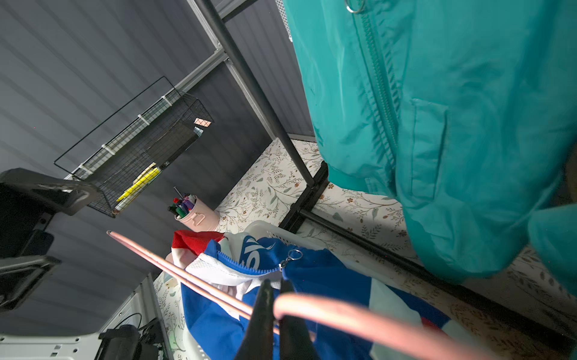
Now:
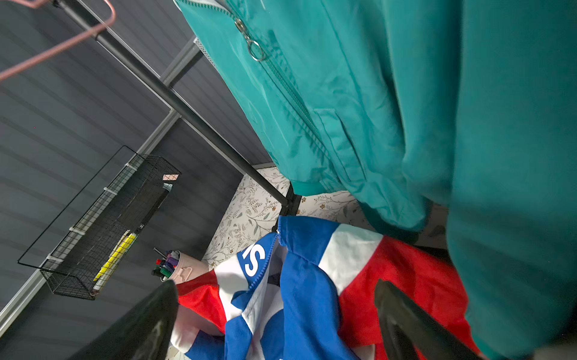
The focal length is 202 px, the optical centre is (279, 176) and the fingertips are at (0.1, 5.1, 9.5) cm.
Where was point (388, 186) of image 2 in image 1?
[464, 219]
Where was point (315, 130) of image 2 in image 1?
[387, 122]
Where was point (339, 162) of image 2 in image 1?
[409, 170]
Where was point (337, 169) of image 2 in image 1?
[399, 175]
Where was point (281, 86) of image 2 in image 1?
[367, 55]
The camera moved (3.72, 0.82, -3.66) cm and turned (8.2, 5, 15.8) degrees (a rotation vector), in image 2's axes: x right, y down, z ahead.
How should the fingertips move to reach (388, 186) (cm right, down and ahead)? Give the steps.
In image 1: (464, 219)
Lens distortion: small
Corrected for the turn = (464, 219) rotated by (-8.2, -5, -15.8) degrees = (446, 198)
Shift in x = 446 − 388 = 58 px
Pixels from centre = 446 − 279 = 167 px
Depth = (focal length × move right − pixels from centre × move ahead) ÷ shift = (202 × 3.72 − 167 × (-3.66)) ÷ 58 = (751.44 − (-611.22)) ÷ 58 = 1362.66 ÷ 58 = 23.5 cm
Right of the camera ≈ 12.7 cm
Down from the camera ≈ 1.0 cm
From the fingertips = (right, down, depth) − fingertips = (12.7, 1.0, 23.5) − (0.1, 5.1, 9.5) = (12.6, -4.1, 14.0) cm
If I closed now, would that point be between the fingertips? no
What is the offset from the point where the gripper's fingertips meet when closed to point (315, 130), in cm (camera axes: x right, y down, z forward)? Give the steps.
In image 1: (387, 122)
Lens distortion: small
Corrected for the turn = (387, 122) rotated by (-8.2, -5, -15.8) degrees = (349, 130)
Shift in x = 349 − 315 = 34 px
Pixels from centre = 349 − 279 = 70 px
Depth = (focal length × move right − pixels from centre × move ahead) ÷ shift = (202 × 3.72 − 70 × (-3.66)) ÷ 34 = (751.44 − (-256.2)) ÷ 34 = 1007.64 ÷ 34 = 29.6 cm
Right of the camera ≈ 5.2 cm
Down from the camera ≈ -6.3 cm
From the fingertips = (right, down, depth) − fingertips = (5.2, -6.3, 29.6) − (0.1, 5.1, 9.5) = (5.1, -11.4, 20.1) cm
If I closed now, would that point be between the fingertips? no
